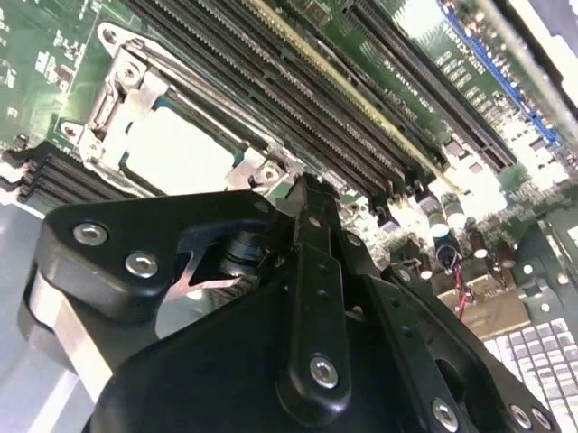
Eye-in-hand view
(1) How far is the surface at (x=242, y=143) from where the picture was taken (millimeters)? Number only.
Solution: 154
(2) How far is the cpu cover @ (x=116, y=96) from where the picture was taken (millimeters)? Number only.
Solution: 146
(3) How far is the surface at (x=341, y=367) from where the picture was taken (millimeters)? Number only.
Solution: 65
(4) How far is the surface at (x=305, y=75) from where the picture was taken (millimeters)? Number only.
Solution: 133
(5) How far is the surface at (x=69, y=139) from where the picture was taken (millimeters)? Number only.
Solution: 171
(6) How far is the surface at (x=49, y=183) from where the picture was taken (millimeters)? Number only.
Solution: 189
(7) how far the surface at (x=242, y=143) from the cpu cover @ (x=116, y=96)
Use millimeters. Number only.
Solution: 55
